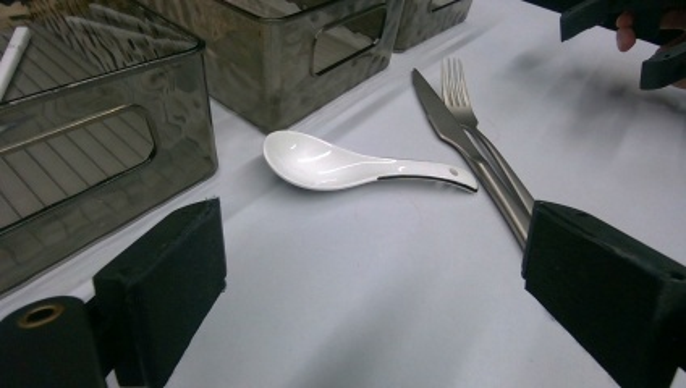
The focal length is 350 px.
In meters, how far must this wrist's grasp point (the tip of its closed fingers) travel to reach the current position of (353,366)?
0.074

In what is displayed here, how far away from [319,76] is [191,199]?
0.373 feet

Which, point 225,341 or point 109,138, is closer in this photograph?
point 225,341

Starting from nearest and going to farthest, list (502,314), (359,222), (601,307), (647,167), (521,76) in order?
(601,307) < (502,314) < (359,222) < (647,167) < (521,76)

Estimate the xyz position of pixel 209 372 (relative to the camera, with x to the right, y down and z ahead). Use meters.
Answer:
(-0.053, 0.071, 0.139)

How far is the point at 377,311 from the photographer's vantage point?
165mm

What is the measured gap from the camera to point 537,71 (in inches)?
13.86

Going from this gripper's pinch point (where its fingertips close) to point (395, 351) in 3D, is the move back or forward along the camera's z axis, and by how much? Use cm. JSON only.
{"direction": "forward", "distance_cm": 4.1}

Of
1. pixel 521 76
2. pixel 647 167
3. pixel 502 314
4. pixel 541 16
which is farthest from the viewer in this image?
pixel 541 16

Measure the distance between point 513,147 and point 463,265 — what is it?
123 millimetres

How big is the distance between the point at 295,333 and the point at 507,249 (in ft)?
0.415

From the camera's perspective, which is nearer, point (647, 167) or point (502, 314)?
point (502, 314)

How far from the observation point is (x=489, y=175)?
230mm

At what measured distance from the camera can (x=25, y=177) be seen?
7.20 inches

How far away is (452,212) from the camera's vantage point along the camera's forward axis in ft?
0.697

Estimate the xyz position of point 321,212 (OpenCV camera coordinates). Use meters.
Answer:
(-0.012, 0.010, 0.200)

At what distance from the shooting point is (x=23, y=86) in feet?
0.764

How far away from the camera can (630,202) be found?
0.239m

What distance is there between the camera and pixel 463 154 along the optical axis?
0.245 meters

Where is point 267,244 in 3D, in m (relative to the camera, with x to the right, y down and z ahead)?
(-0.039, 0.026, 0.181)

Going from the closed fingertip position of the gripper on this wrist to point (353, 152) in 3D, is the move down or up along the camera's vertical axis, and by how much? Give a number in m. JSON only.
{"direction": "up", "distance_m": 0.033}

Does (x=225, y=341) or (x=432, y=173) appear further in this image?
(x=432, y=173)

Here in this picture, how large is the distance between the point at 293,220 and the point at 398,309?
0.072m

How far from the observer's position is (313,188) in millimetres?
194

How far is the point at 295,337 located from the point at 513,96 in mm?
282

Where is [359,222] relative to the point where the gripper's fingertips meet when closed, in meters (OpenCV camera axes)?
(0.000, 0.008, 0.085)

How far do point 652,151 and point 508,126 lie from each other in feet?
0.401
